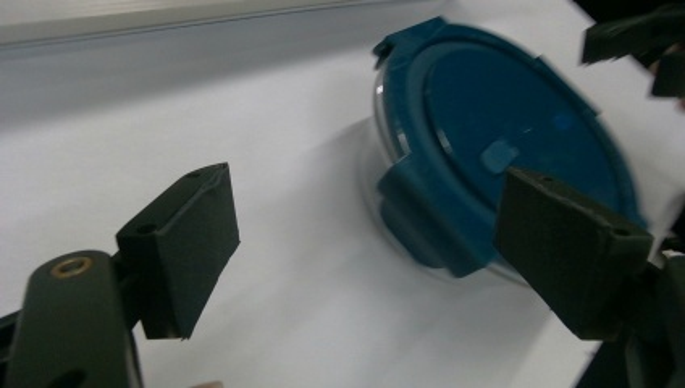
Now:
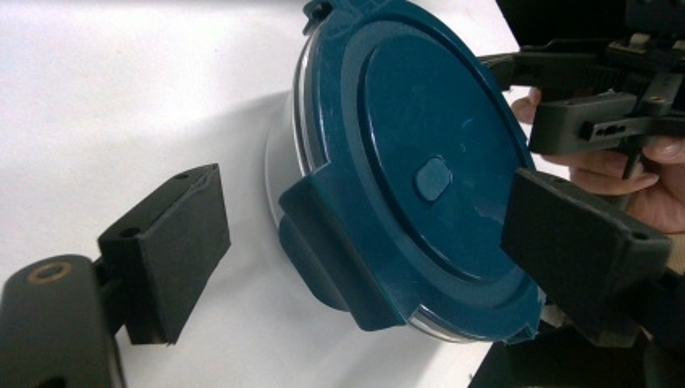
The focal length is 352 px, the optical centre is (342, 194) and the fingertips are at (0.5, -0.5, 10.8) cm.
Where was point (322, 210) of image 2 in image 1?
[407, 189]
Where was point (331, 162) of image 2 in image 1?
[410, 153]
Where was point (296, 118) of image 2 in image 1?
[379, 131]
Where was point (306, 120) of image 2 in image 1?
[387, 130]
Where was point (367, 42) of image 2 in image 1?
[426, 63]
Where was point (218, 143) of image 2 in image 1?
[321, 165]
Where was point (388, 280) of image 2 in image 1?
[468, 234]
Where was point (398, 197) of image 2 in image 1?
[467, 175]
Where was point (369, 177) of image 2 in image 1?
[441, 161]
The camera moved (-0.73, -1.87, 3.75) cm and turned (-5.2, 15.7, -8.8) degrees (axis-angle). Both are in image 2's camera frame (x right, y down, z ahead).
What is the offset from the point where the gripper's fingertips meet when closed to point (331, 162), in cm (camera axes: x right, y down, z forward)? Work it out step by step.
In image 1: (410, 153)
Lens distortion: small
With the camera's turn undone = (410, 153) rotated by (5.2, -15.7, 8.8) degrees = (321, 125)
Parallax in y = 125 - 162 = -37 px
Pixels from centre = 125 - 194 = -69 px
Depth = (focal length * move down - pixels from centre * move ahead) / parallax = (352 * (-1.87) - (-69) * 3.75) / (-37) = (-658.24 - (-258.75)) / (-37) = -399.49 / (-37) = 10.8 cm
Right of the camera = (x - centre x) * depth / focal length = (331 - 342) * 10.8 / 352 = -0.3 cm
Down from the camera = (y - centre y) * depth / focal length = (162 - 194) * 10.8 / 352 = -1.0 cm
From the fingertips = (right, down, depth) - fingertips = (-0.3, -1.0, 10.8) - (0.5, -0.5, 10.8) = (-0.8, -0.5, 0.0) cm
Between the fingers? yes
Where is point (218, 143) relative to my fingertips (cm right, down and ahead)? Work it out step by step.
In image 1: (321, 165)
Lens distortion: small
With the camera's turn undone = (321, 165) rotated by (5.2, -15.7, 8.8) degrees = (227, 119)
Parallax in y = 119 - 143 = -24 px
Pixels from centre = 119 - 194 = -75 px
Depth = (focal length * move down - pixels from centre * move ahead) / parallax = (352 * (-1.87) - (-75) * 3.75) / (-24) = (-658.24 - (-281.25)) / (-24) = -376.99 / (-24) = 15.7 cm
Right of the camera = (x - centre x) * depth / focal length = (218 - 342) * 15.7 / 352 = -5.5 cm
Down from the camera = (y - centre y) * depth / focal length = (143 - 194) * 15.7 / 352 = -2.3 cm
From the fingertips = (right, down, depth) - fingertips = (-5.5, -2.3, 15.7) - (0.5, -0.5, 10.8) = (-6.0, -1.8, 4.9) cm
Between the fingers? no
